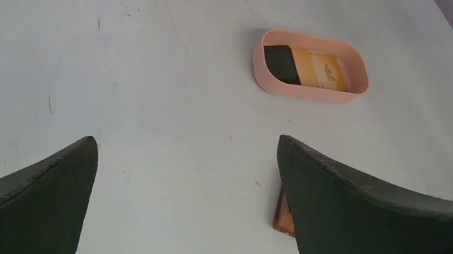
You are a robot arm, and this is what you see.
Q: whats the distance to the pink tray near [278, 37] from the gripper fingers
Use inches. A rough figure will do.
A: It measures 16 inches.
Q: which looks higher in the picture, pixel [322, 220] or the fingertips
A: In the picture, the fingertips appear higher than pixel [322, 220].
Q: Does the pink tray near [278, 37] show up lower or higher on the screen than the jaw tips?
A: In the image, the pink tray near [278, 37] appears higher than the jaw tips.
